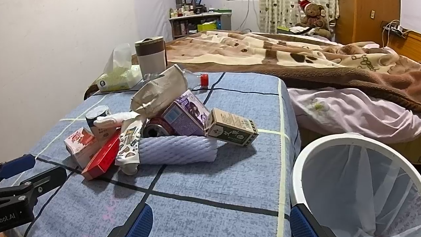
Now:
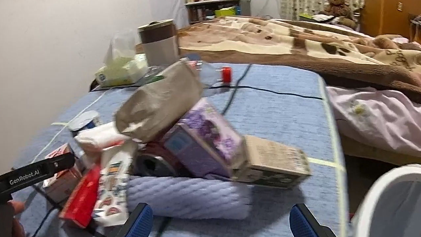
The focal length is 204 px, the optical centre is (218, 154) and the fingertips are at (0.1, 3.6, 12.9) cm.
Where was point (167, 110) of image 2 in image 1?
[166, 95]
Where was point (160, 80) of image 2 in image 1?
[161, 77]
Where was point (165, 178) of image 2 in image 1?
[164, 137]
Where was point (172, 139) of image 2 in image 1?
[169, 112]
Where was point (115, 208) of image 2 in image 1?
[132, 153]
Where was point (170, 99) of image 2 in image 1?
[168, 88]
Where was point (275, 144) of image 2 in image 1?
[233, 115]
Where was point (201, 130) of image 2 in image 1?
[187, 107]
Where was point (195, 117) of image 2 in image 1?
[183, 99]
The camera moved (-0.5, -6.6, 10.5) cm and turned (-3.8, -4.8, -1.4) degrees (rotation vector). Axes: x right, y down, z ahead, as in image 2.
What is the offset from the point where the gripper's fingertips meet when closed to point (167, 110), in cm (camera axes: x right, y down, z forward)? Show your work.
Match in image 1: (166, 95)
Lens distortion: too large to triangulate
Estimated depth ~ 17.9 cm
Right of the camera ~ -4.7 cm
Down from the camera ~ -4.0 cm
From the fingertips = (right, down, depth) - fingertips = (-4.7, -4.0, 17.9) - (0.1, 3.6, 12.9) = (-4.8, -7.6, 5.0) cm
Between the fingers? no
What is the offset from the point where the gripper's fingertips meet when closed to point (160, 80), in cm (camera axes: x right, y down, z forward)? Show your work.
Match in image 1: (161, 77)
Lens distortion: too large to triangulate
Estimated depth ~ 17.4 cm
Right of the camera ~ -5.3 cm
Down from the camera ~ -6.8 cm
From the fingertips = (right, down, depth) - fingertips = (-5.3, -6.8, 17.4) - (0.1, 3.6, 12.9) = (-5.4, -10.4, 4.5) cm
Between the fingers? no
